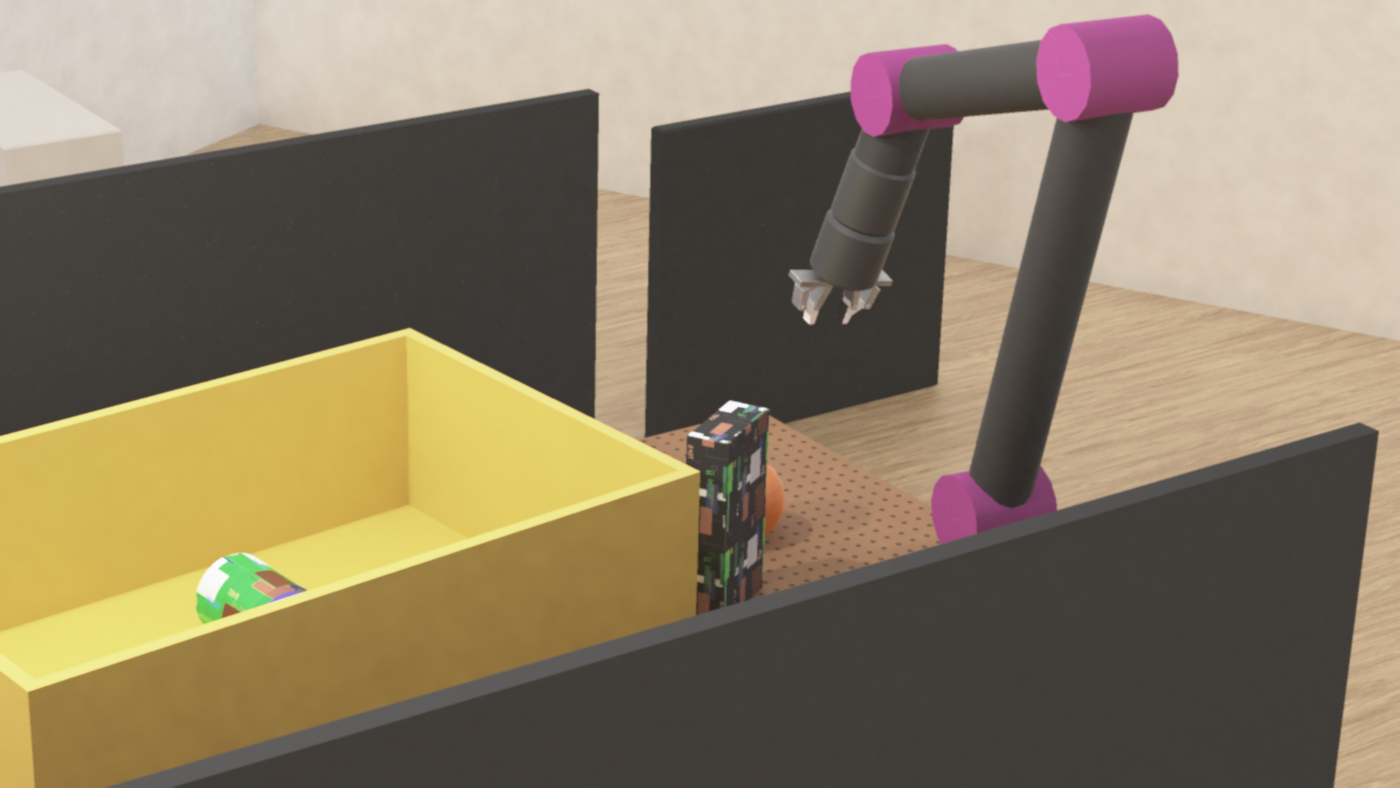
The additional distance from the camera to pixel column 1350, row 782, beyond the box at pixel column 730, row 503, is 152 centimeters.
Pixel column 625, row 593 appears at a camera distance of 228 centimeters.
Looking through the camera, pixel column 809, row 251 is about 491 centimeters away.
In this image, the depth of pixel column 262, row 731 is roughly 207 centimeters.
